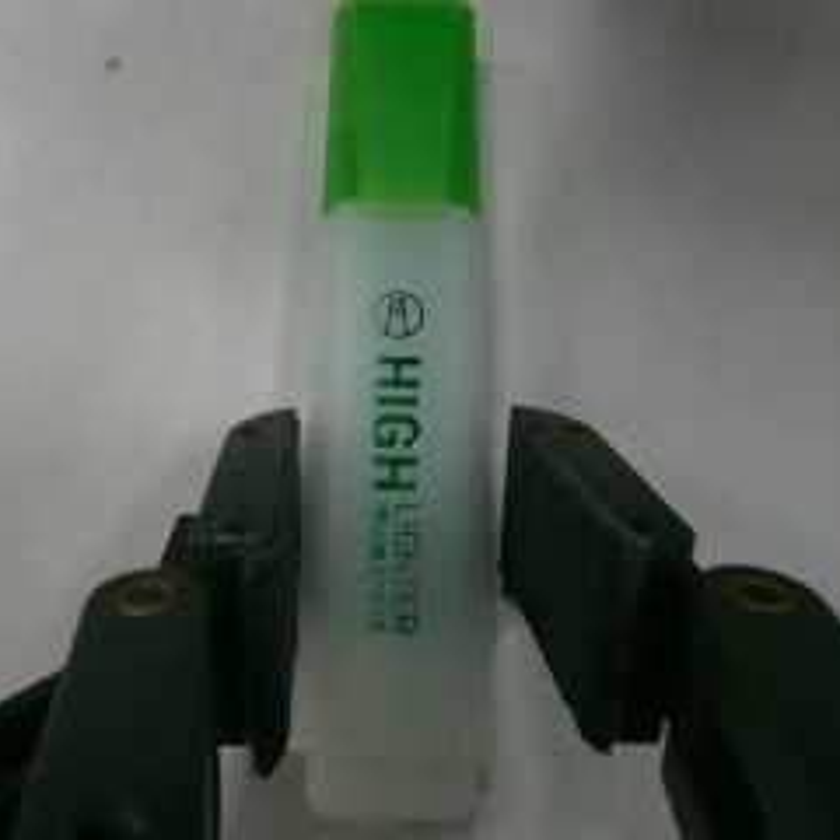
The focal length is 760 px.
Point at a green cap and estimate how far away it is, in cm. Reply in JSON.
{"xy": [400, 99], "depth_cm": 10.7}
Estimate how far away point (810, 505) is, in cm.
11.7
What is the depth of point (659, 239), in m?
0.131
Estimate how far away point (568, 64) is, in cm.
14.3
